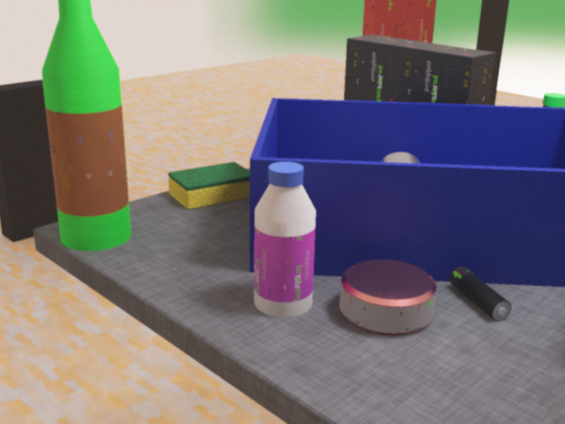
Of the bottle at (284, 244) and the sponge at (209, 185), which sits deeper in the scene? sponge
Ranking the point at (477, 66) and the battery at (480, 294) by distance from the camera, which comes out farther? point at (477, 66)
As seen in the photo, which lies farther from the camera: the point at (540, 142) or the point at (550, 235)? point at (540, 142)
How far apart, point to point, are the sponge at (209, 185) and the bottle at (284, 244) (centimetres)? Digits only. 28.2
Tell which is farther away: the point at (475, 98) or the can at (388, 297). point at (475, 98)
